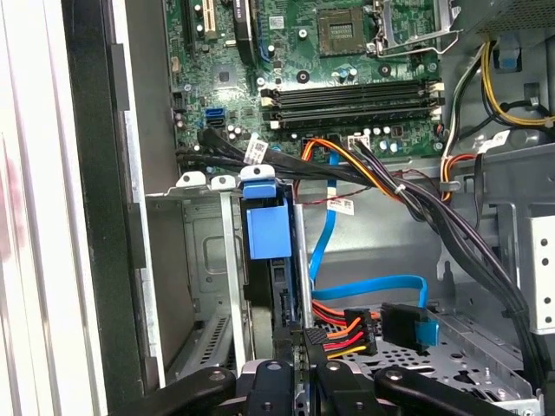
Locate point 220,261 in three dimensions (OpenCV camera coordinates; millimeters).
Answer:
(-53, 47, 331)

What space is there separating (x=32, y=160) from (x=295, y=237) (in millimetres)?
295

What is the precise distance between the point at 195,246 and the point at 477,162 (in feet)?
0.818

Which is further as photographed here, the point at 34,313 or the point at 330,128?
the point at 34,313

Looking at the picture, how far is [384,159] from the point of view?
31.8 cm

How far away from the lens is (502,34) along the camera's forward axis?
0.287 metres

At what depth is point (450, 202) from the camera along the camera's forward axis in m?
0.291

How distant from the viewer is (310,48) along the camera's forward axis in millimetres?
313

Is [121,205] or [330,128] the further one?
[330,128]

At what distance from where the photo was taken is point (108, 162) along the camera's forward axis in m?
0.159

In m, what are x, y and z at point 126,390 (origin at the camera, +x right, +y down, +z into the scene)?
(-0.071, 0.086, 0.163)

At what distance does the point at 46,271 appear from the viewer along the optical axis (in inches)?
13.27

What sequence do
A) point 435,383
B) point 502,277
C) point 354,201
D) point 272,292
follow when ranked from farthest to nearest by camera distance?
point 354,201, point 502,277, point 272,292, point 435,383

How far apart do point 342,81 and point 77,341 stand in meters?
0.359

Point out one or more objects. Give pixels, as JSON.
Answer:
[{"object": "blue data cable", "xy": [364, 284]}]

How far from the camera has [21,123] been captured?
0.332m

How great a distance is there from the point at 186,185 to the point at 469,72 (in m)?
0.277

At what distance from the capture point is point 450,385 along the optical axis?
20.8 cm
